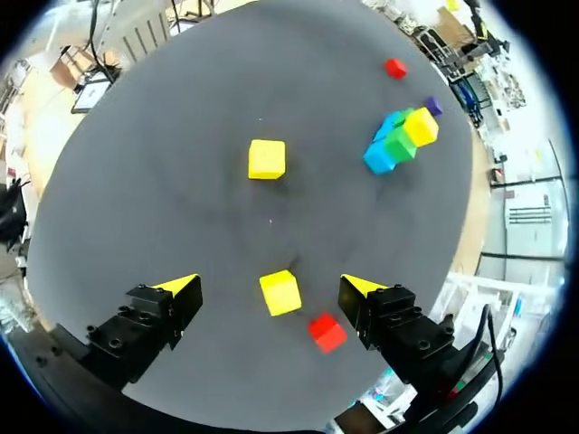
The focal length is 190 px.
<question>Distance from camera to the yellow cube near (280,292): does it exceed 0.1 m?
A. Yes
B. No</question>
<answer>A</answer>
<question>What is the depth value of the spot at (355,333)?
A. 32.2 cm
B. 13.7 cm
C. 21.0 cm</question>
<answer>C</answer>
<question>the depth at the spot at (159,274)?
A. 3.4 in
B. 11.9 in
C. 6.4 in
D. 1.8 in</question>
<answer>C</answer>
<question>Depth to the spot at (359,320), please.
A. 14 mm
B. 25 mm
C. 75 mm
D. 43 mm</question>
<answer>C</answer>
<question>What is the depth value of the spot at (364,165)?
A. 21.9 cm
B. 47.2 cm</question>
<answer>A</answer>
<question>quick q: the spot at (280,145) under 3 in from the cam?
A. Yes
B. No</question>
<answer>B</answer>
